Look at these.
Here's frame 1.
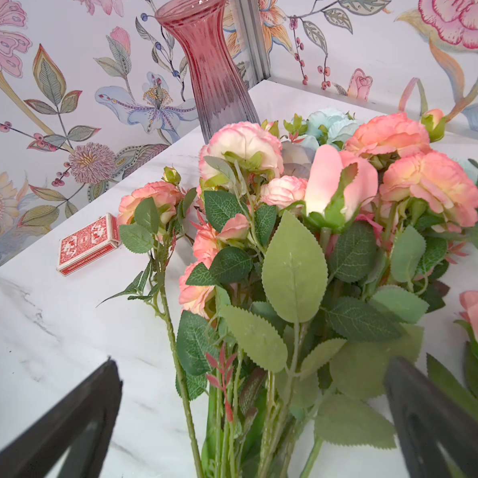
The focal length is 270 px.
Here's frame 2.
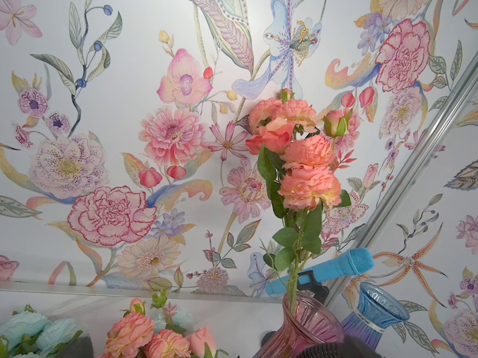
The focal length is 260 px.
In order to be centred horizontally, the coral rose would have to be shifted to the right.
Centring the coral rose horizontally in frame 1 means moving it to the left.
